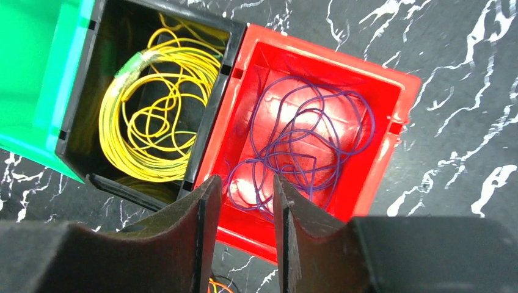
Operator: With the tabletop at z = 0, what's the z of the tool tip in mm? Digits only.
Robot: 118
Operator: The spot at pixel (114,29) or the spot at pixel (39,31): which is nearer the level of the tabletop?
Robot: spot at pixel (39,31)
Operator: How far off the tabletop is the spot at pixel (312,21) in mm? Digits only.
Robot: 0
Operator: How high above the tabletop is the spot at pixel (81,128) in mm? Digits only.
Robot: 69
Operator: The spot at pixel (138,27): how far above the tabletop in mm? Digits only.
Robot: 38
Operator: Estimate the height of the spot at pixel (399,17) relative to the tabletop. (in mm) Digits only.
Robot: 0
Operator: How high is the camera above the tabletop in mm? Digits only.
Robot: 262
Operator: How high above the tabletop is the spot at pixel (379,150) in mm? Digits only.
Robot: 78
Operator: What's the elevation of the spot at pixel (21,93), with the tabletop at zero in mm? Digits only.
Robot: 25
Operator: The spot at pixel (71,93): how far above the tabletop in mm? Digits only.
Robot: 79
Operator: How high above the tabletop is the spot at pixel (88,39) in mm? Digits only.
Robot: 80
